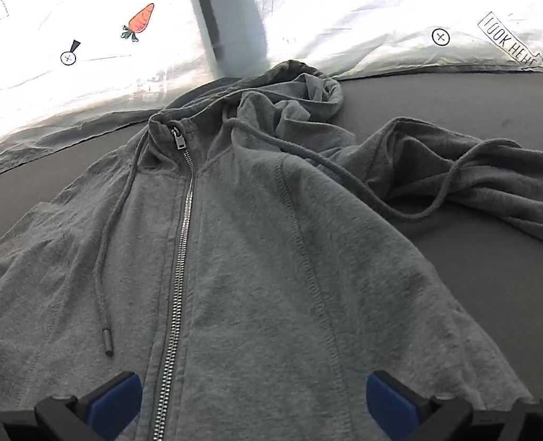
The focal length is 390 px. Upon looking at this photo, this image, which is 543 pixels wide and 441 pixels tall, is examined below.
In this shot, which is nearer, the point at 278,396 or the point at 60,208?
the point at 278,396

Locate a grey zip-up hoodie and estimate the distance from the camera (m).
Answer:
[249, 282], 0.233 m

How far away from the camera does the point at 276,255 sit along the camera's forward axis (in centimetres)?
24.1

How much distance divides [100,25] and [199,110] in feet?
0.868

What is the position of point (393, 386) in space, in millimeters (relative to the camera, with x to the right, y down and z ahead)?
(38, 50, 107)

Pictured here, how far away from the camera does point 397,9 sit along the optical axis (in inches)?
19.29

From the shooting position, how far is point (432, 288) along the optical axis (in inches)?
6.68

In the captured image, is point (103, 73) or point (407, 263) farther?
point (103, 73)

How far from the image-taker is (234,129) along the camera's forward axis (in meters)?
0.335

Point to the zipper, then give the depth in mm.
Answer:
(176, 293), 243 mm

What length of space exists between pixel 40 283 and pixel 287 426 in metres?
0.228

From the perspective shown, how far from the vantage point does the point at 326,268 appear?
0.220 meters

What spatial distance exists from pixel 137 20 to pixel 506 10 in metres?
0.565

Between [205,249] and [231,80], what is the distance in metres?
0.351

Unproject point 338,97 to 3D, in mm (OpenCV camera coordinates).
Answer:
(78, -146, 440)

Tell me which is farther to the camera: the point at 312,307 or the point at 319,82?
the point at 319,82

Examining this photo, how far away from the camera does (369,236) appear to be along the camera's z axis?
0.664ft

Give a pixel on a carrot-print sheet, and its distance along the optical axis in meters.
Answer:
[40,45], 0.522 meters

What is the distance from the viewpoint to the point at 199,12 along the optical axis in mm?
495

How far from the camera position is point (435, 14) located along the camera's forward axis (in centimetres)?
49.2
